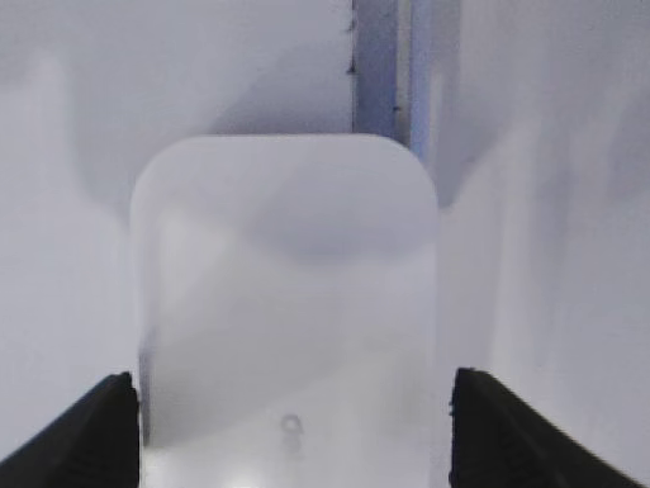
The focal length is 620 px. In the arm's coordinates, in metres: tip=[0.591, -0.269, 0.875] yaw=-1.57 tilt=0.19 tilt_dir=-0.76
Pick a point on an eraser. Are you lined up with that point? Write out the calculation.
Eraser: at (285, 293)
Spot straight below the gripper: (286, 383)
Gap right in the picture ~ 0.000 m
Gap up in the picture ~ 0.020 m
Picture right, in the arm's axes = (cos(yaw), sin(yaw)) = (cos(-1.57), sin(-1.57)) = (0.001, -1.000)
Picture up, in the arm's axes = (-sin(yaw), cos(yaw)) = (1.000, 0.001)
Move = gap right * picture right + gap up * picture up = 0.000 * (0.001, -1.000) + 0.020 * (1.000, 0.001) = (0.020, 0.000) m
New position = tip + move = (0.591, -0.269) + (0.020, 0.000) = (0.611, -0.269) m
Distance to move = sqrt(0.020**2 + 0.000**2) = 0.02000 m
Lined up (within 0.02 m)? 0.02000 >= 0.02, so no
